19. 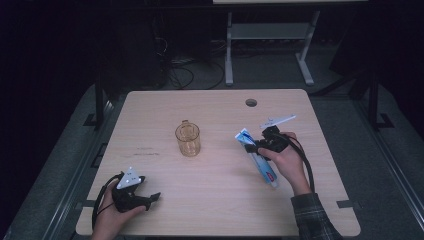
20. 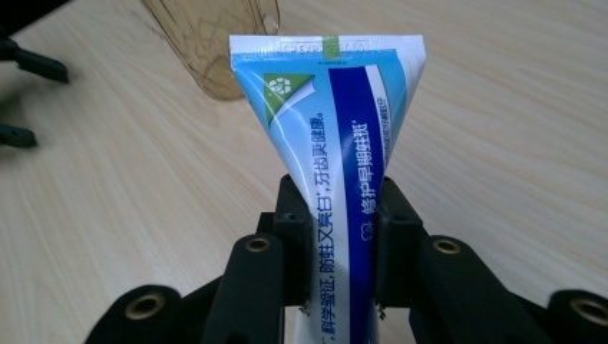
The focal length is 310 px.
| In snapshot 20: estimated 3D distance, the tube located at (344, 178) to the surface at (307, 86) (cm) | 2.6 |
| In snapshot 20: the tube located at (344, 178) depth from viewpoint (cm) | 8.0 |
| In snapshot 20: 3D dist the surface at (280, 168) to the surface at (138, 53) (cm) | 22.4 |
